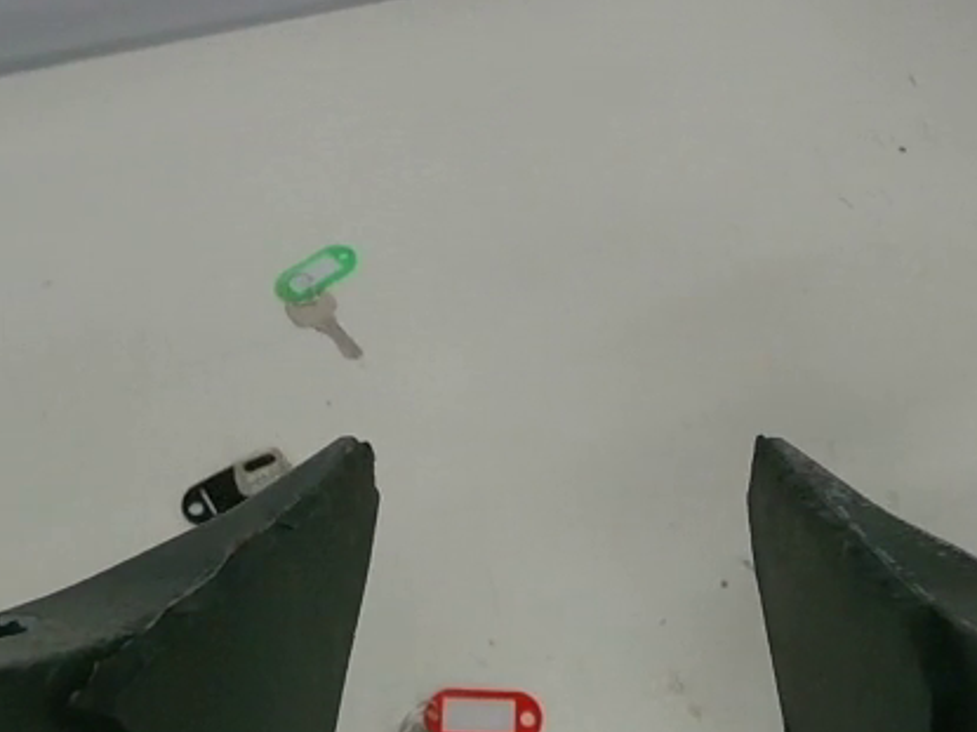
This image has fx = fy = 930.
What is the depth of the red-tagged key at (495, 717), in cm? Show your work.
Physical size ≈ 4.9 cm
Edge pixels: (424, 717), (542, 717)
Apparent size = 542 - 424 = 118 px
Distance = focal length · physical size / apparent size = 930 · 4.9 / 118 = 38.6 cm
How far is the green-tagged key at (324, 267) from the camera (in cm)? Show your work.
Physical size ≈ 4.7 cm
Edge pixels: (281, 296), (352, 249)
Apparent size = √((352 - 281)² + (296 - 249)²) = 85 px
Distance = focal length · physical size / apparent size = 930 · 4.7 / 85 = 51.4 cm
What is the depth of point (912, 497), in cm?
46.9
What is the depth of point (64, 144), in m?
0.54
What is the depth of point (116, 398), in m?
0.45
